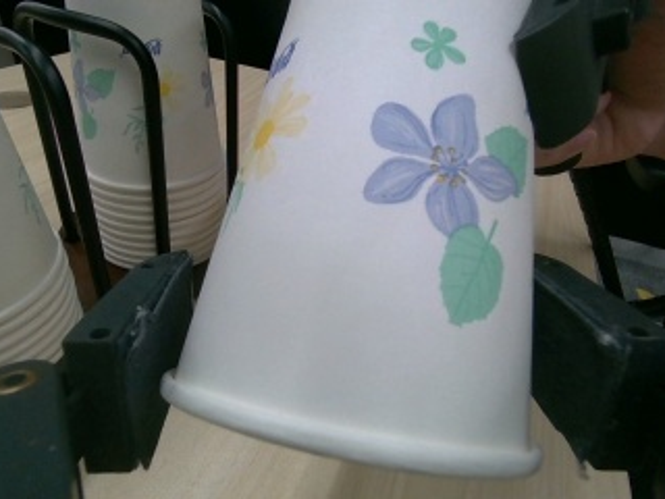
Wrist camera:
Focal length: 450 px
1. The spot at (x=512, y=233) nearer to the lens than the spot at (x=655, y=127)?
yes
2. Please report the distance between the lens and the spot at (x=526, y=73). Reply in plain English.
Roughly 8.1 centimeters from the viewpoint.
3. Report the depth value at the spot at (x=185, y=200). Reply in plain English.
The depth is 21.2 centimeters.
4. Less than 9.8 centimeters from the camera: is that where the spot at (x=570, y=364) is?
yes
